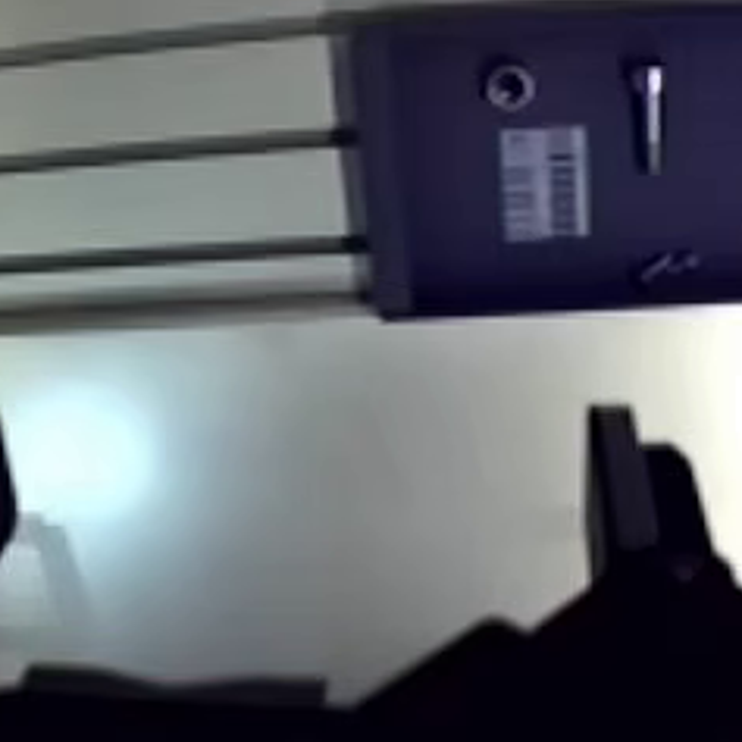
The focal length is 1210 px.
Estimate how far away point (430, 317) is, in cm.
51.6
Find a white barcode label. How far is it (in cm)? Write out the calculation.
Pixel: (543, 151)
Endpoints: (542, 130), (547, 239)
Size in the image = √((547 - 542)² + (239 - 130)²) = 109 px
True size ≈ 4.8 cm
Distance = focal length · true size / size in the image = 1210 · 4.8 / 109 = 53.3 cm
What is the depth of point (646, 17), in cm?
46.5
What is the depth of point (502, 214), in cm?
52.3
